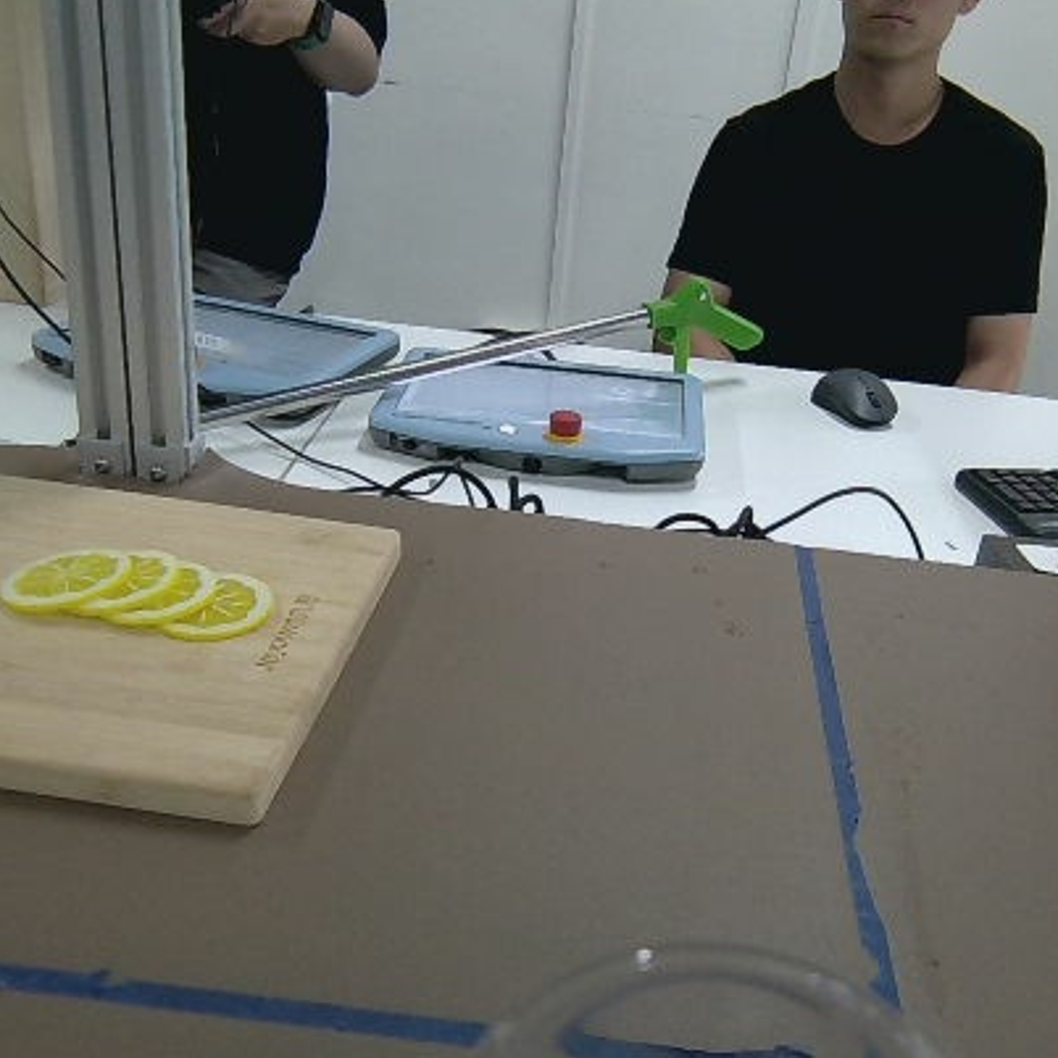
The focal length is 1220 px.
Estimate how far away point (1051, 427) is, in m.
1.303
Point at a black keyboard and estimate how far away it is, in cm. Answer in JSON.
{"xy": [1032, 503], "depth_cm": 106.6}
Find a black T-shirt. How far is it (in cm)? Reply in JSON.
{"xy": [861, 248], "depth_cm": 160.1}
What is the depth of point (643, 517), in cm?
100.0
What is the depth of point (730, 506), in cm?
103.8
